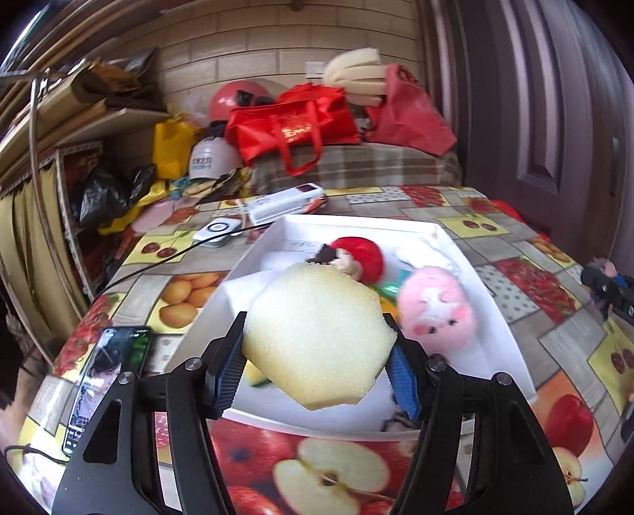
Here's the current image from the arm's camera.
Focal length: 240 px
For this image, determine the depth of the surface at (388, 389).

15.6 cm.

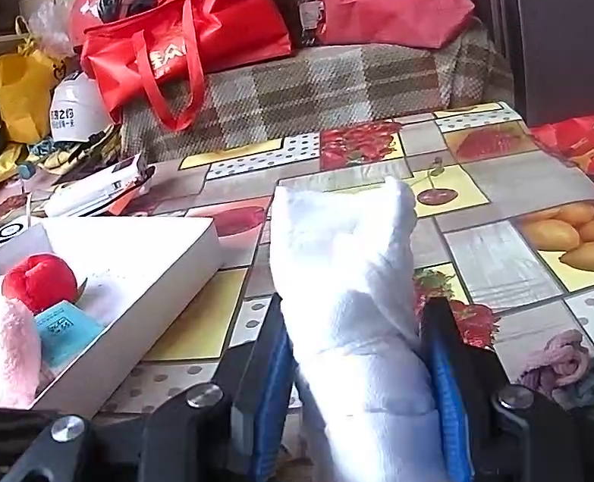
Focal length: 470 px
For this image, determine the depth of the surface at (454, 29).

66.7 cm.

